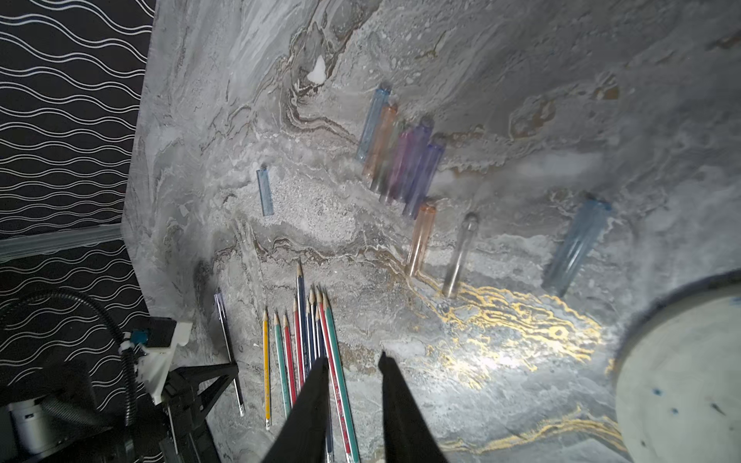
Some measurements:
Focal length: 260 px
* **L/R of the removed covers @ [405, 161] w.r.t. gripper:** right
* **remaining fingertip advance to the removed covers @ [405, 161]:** 11.6 centimetres
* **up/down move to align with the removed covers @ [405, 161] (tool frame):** up: 4.6 centimetres
